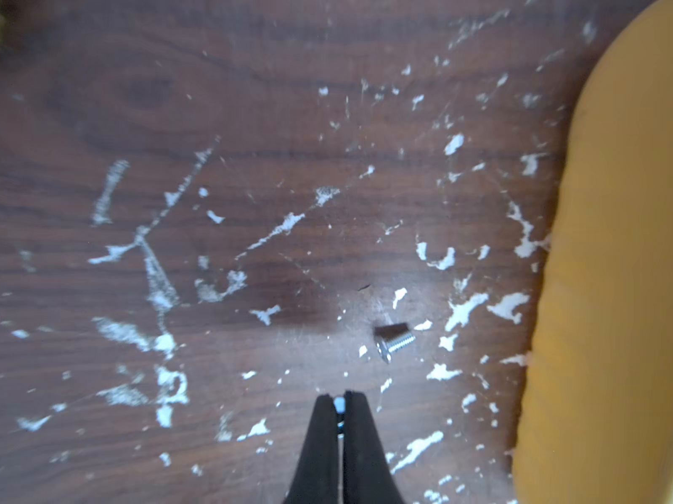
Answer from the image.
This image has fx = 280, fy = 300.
Input: How far does the spot at (197, 316) lie from the point of view of this shot? Round it. Don't use digits.
Output: Twelve centimetres
Input: am i right that the spot at (301, 216) is further from camera than the spot at (342, 417)
(Y/N)
Output: Y
Input: Under 30 centimetres from the camera, the spot at (333, 317)? (Y/N)
Output: Y
Input: The spot at (452, 140) is how far from the camera? Round it. Don't use digits.
Output: Ten centimetres
Input: 8 centimetres: is the spot at (527, 297) farther than that from the camera? (Y/N)
Output: Y
Input: Guess how far the spot at (357, 432) is from the lens. Round it. Don't use digits.
Output: Seven centimetres
